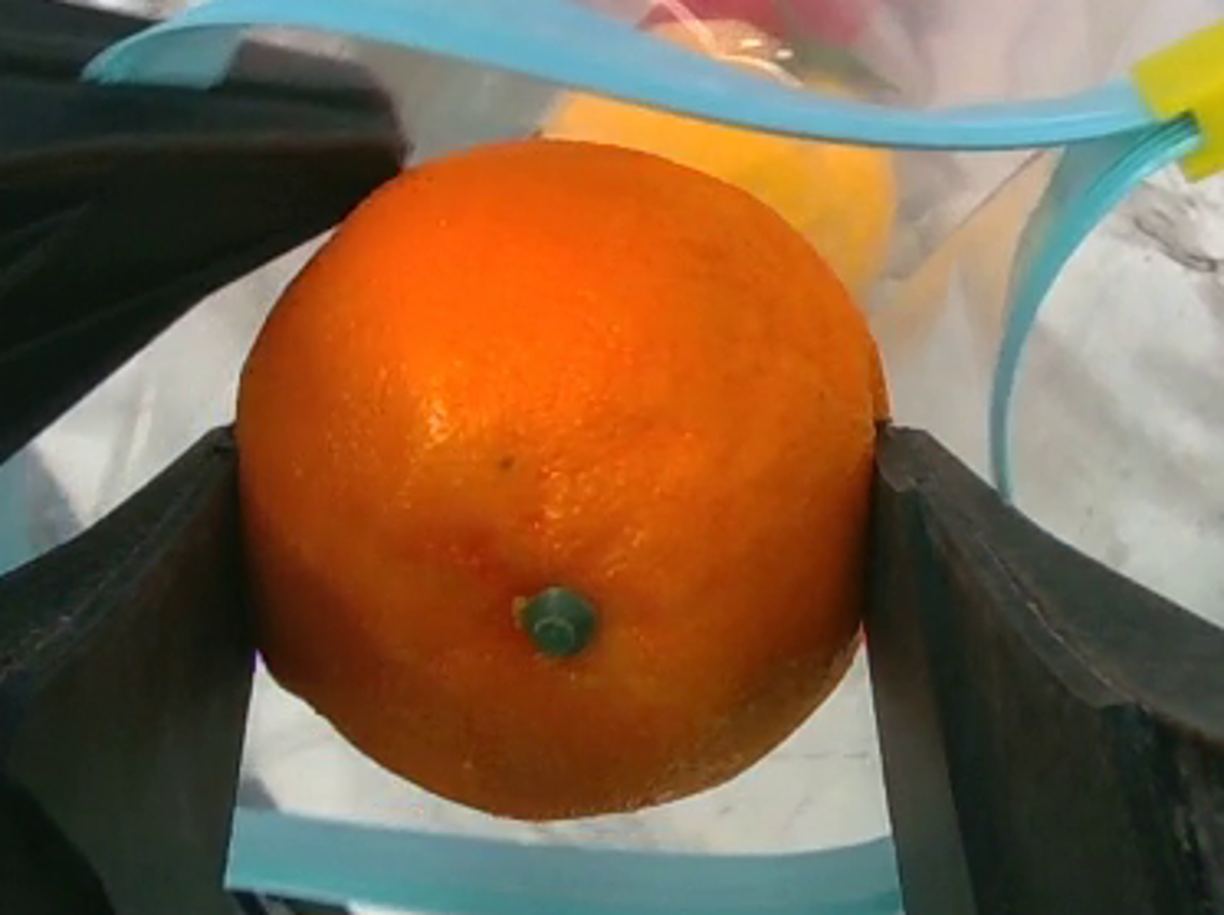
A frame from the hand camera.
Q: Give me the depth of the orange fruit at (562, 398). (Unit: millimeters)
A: Along the camera's viewing axis, the orange fruit at (562, 398) is 116mm out.
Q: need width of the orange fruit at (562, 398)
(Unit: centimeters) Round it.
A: To fit around the orange fruit at (562, 398), the fingers should spread 6cm.
